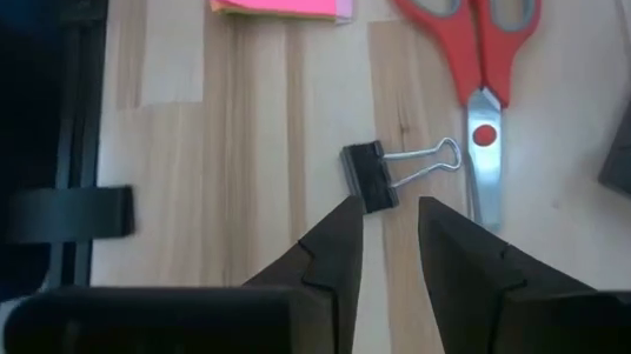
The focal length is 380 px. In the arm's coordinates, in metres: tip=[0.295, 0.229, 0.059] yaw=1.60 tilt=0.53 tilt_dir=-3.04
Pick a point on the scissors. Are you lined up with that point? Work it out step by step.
Scissors: pixel (478, 42)
Spot straight below the gripper: (384, 210)
Offset right in the picture ≈ 0.050 m
Offset up in the picture ≈ 0.086 m
Picture right, in the arm's axes = (cos(yaw), sin(yaw)) = (cos(1.60), sin(1.60)) = (-0.029, 1.000)
Picture up, in the arm's axes = (-sin(yaw), cos(yaw)) = (-1.000, -0.029)
Move = offset right × picture right + offset up × picture up = 0.050 × (-0.029, 1.000) + 0.086 × (-1.000, -0.029) = (-0.087, 0.048) m
Goal = tip + move = (0.295, 0.229) + (-0.087, 0.048) = (0.208, 0.277) m
Length of the move = √((-0.087)² + 0.048²) = 0.099 m
Lined up (within 0.02 m)? 0.099 ≥ 0.02, so no
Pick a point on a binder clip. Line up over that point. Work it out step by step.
Binder clip: pixel (382, 169)
Spot straight below the gripper: (384, 210)
Offset right in the picture ≈ -0.001 m
Offset up in the picture ≈ 0.020 m
Picture right, in the arm's axes = (cos(yaw), sin(yaw)) = (cos(1.60), sin(1.60)) = (-0.029, 1.000)
Picture up, in the arm's axes = (-sin(yaw), cos(yaw)) = (-1.000, -0.029)
Move = offset right × picture right + offset up × picture up = -0.001 × (-0.029, 1.000) + 0.020 × (-1.000, -0.029) = (-0.020, -0.002) m
Goal = tip + move = (0.295, 0.229) + (-0.020, -0.002) = (0.275, 0.227) m
Length of the move = √((-0.020)² + (-0.002)²) = 0.02010 m
Lined up to begin with (within 0.02 m)? 0.02010 ≥ 0.02, so no
